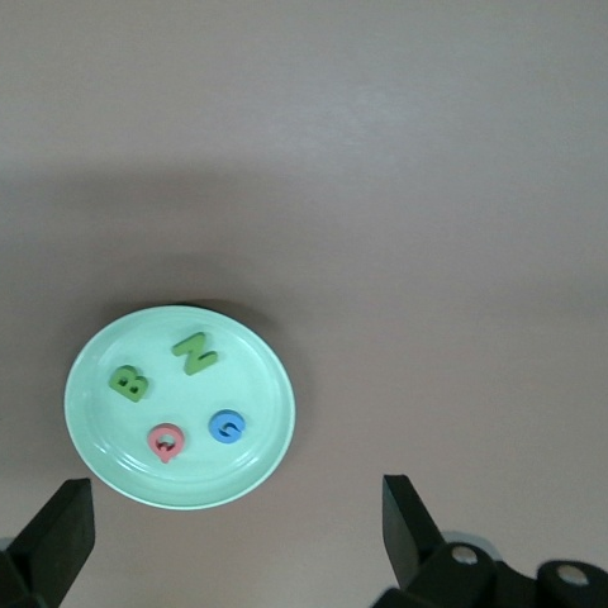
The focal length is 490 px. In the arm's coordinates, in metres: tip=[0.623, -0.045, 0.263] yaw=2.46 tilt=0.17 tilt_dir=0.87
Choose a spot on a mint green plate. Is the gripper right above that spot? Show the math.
Mint green plate: pixel (181, 385)
Where the gripper would land: (254, 289)
Gap right in the image ~ -0.067 m
Gap up in the image ~ -0.087 m
Image right, in the arm's axes = (cos(yaw), sin(yaw)) = (cos(2.46), sin(2.46)) = (-0.777, 0.630)
Image up, in the arm's axes = (-sin(yaw), cos(yaw)) = (-0.630, -0.777)
Move = gap right * image right + gap up * image up = -0.067 * (-0.777, 0.630) + (-0.087) * (-0.630, -0.777) = (0.107, 0.025) m
New position = tip + move = (0.623, -0.045) + (0.107, 0.025) = (0.730, -0.020) m
Length of the move = sqrt(0.107**2 + 0.025**2) = 0.110 m
Lined up (within 0.02 m)? 0.110 >= 0.02, so no
